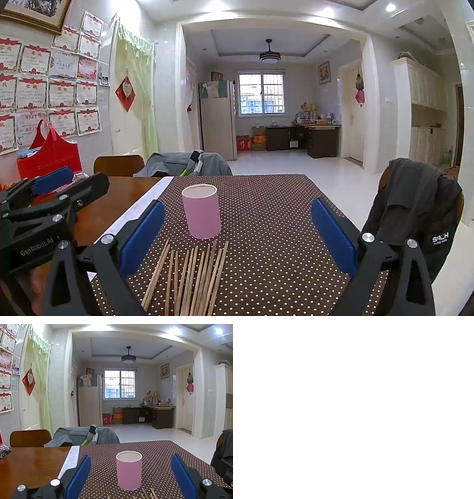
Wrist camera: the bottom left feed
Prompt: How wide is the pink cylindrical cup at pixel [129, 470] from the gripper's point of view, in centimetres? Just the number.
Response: 7.4

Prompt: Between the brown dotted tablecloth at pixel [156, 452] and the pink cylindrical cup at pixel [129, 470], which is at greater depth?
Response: brown dotted tablecloth

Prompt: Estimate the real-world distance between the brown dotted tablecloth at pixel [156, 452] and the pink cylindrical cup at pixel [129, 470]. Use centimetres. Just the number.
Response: 32.7

